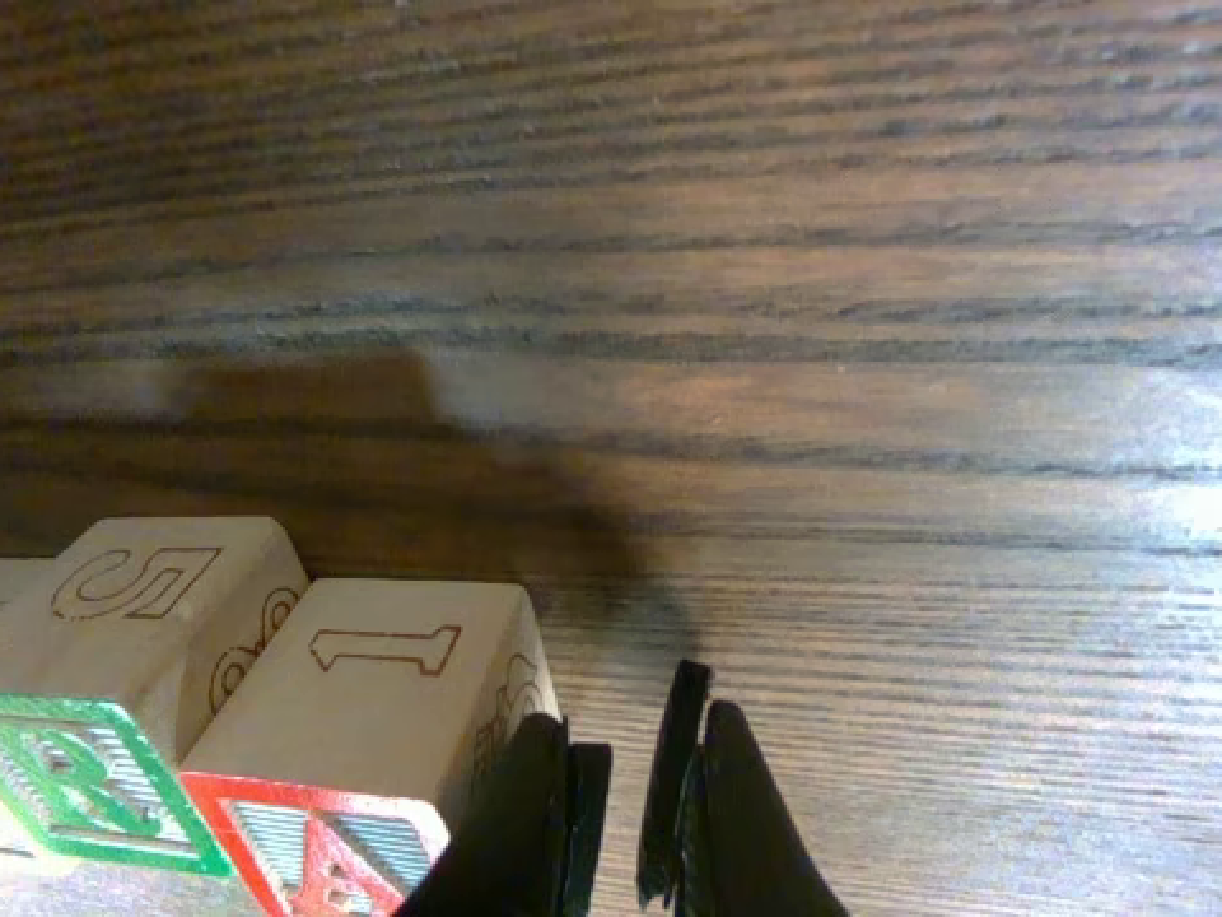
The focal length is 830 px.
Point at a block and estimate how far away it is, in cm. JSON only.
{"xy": [82, 696], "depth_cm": 8.3}
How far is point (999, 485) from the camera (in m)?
0.08
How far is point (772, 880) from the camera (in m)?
0.06
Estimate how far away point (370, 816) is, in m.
0.08
